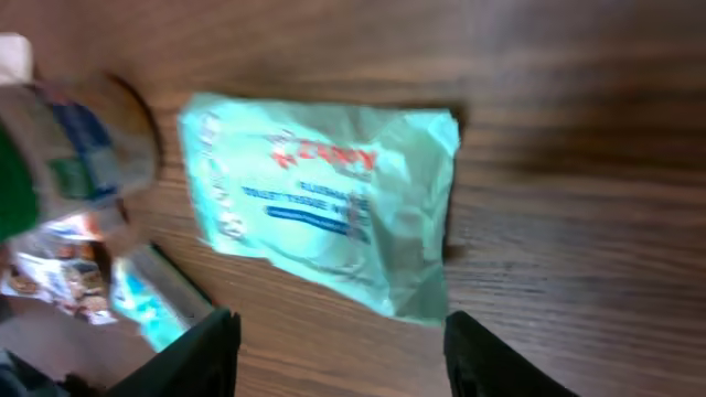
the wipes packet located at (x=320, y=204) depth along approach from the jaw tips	1.9 inches
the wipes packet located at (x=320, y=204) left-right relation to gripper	Left
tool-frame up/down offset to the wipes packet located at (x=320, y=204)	Up by 0.5 inches
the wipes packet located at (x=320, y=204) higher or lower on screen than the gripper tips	Higher
